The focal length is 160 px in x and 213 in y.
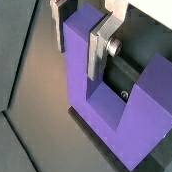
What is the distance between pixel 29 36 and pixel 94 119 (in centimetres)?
19.1

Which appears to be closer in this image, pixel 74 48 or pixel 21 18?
pixel 74 48

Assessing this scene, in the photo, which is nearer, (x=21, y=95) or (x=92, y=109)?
(x=92, y=109)

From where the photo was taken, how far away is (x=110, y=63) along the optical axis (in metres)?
0.209

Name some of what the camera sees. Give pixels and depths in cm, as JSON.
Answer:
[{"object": "block", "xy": [131, 111], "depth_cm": 12.3}]

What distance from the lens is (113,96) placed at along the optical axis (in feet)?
0.598

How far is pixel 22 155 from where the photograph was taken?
31.3 cm

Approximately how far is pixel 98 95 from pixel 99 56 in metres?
0.068

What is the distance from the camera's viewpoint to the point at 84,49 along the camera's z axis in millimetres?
129

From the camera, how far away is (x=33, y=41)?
0.288m

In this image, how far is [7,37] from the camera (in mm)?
282

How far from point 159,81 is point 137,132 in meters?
0.038

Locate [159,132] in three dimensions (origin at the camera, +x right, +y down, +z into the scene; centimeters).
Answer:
(5.0, 2.4, 11.1)

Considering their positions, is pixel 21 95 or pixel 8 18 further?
pixel 21 95

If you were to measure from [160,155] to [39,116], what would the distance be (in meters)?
0.207

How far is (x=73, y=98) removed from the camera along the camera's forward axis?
0.196 metres

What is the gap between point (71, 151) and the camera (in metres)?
0.261

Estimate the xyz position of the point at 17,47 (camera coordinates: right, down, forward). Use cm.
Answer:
(-13.2, -5.6, 29.1)
